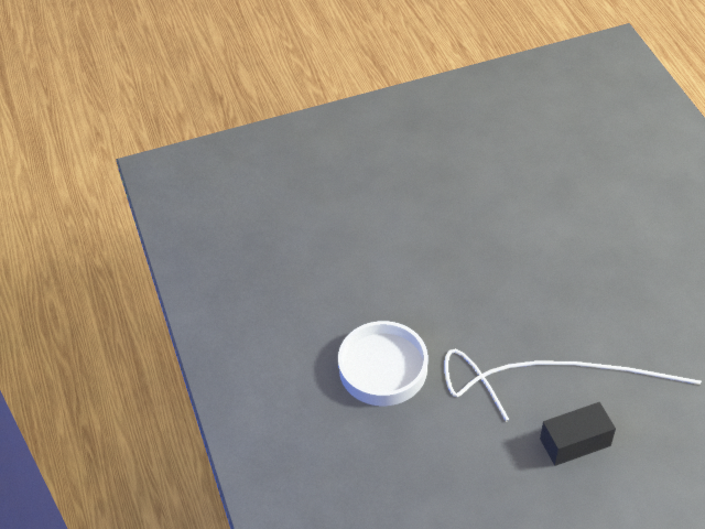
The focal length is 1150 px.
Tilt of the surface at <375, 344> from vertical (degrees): 90°
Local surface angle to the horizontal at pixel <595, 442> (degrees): 90°
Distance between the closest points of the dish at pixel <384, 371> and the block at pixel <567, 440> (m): 0.11 meters
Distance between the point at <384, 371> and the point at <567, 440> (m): 0.17 meters
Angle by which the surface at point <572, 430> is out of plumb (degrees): 90°
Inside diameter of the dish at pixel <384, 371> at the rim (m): 0.07 meters
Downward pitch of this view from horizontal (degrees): 51°
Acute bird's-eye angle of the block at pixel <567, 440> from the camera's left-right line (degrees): 20°
